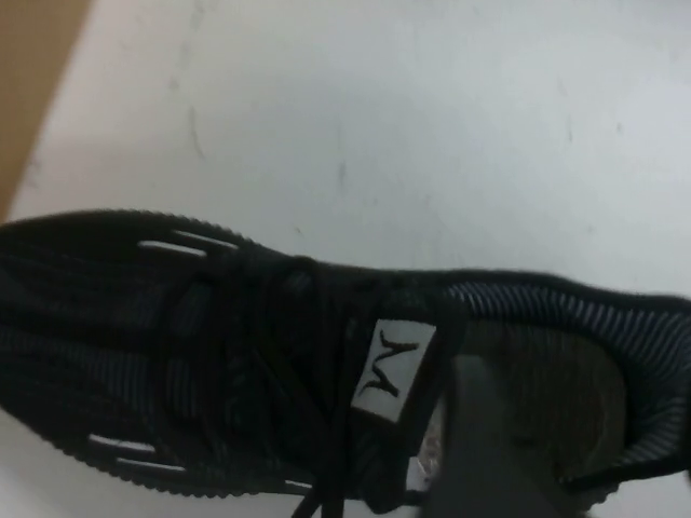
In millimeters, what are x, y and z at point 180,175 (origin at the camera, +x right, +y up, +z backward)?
(-69, 40, -283)

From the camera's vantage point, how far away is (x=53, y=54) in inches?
10.89

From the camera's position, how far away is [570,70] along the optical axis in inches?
11.76

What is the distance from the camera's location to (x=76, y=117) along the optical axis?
28.6 cm

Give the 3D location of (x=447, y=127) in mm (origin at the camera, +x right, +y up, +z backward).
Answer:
(47, 63, -292)

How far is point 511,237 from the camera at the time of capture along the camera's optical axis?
28.4 cm

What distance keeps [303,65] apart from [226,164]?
2.27 inches

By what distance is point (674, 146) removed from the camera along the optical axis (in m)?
0.294

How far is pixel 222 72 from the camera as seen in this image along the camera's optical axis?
29.2 centimetres

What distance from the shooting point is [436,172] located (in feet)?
0.945

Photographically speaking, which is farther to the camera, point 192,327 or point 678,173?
point 678,173

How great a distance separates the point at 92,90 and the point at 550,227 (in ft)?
0.685

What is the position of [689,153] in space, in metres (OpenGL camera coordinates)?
(0.155, 0.051, -0.294)

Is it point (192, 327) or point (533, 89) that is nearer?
point (192, 327)

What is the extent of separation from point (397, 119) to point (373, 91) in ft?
0.056

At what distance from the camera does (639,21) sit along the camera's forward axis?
0.999 feet

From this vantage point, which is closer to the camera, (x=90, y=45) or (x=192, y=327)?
(x=192, y=327)

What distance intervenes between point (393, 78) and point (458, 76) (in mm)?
29

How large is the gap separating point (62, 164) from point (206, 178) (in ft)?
0.202

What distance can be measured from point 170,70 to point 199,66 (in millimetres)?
13

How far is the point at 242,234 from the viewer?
0.913 feet
